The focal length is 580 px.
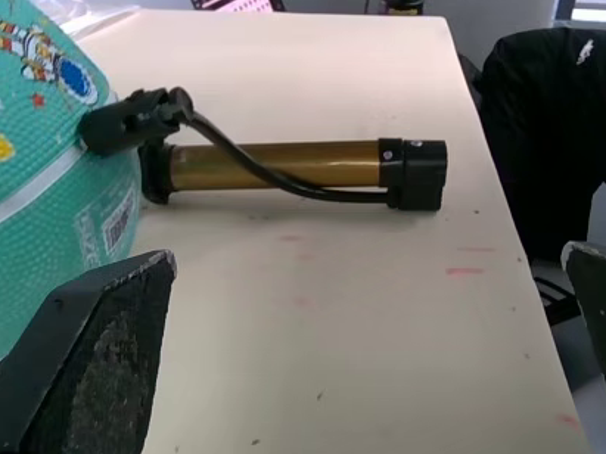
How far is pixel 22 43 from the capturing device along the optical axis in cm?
19.8

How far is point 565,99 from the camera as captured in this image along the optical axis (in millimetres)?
857

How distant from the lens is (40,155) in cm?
18.2

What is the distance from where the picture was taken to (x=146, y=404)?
8.8cm

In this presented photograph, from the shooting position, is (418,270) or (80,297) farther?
(418,270)

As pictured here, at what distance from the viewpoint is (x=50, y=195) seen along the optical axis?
0.606ft

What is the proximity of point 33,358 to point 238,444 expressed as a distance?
0.563 feet

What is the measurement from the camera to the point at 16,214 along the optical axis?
175 millimetres

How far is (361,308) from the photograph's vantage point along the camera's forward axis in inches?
11.34

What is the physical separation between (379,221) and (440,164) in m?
0.05

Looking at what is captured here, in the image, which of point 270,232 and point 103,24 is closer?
point 270,232

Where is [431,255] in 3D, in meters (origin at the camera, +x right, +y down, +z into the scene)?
(0.072, 0.016, 0.325)

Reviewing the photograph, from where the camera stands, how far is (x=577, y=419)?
9.34 inches

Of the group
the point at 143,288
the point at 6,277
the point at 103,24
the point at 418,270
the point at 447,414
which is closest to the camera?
the point at 143,288

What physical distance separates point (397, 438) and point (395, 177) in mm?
156

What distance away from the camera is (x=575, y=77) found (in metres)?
0.85

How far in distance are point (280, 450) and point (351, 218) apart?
160mm

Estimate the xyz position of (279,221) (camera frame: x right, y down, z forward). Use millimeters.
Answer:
(-14, -3, 345)

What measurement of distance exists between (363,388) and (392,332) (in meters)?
0.04

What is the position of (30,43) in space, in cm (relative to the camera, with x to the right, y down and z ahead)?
(-9.5, -6.4, 20.0)

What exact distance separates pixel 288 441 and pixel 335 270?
0.350 feet

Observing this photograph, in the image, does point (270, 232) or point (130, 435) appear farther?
point (270, 232)

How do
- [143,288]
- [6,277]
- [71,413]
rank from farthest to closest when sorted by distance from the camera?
[6,277], [143,288], [71,413]
